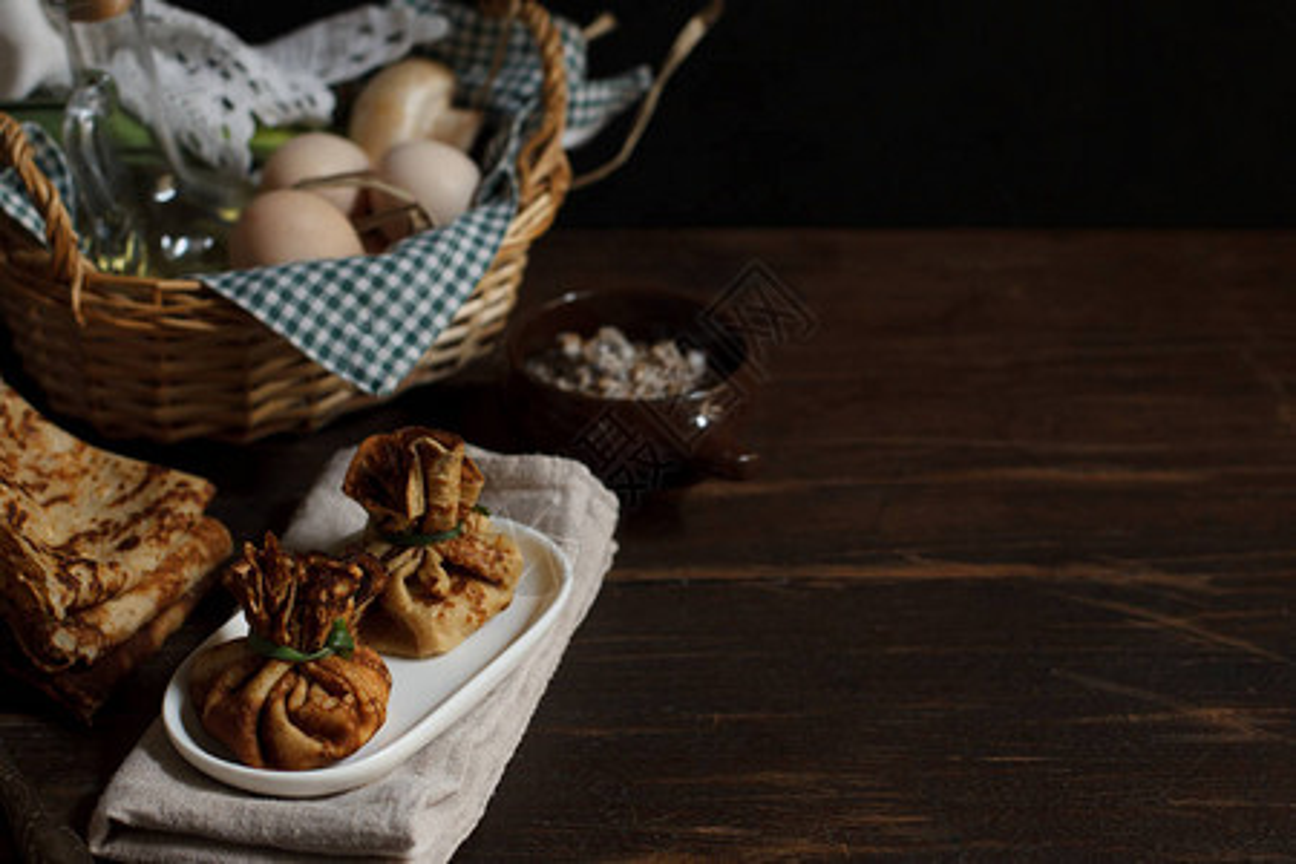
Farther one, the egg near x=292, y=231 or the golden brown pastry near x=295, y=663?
It's the egg.
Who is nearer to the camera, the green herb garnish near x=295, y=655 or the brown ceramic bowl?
It looks like the green herb garnish is nearer.
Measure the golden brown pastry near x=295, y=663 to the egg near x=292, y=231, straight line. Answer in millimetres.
Estimated: 295 mm.
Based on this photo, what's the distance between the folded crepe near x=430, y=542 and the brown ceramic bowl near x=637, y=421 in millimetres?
Approximately 154 mm.
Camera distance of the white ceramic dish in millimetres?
The camera is 966 mm from the white ceramic dish.
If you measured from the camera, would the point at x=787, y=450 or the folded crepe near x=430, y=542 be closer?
Going with the folded crepe near x=430, y=542.
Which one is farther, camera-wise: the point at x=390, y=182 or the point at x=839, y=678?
The point at x=390, y=182 is deeper.
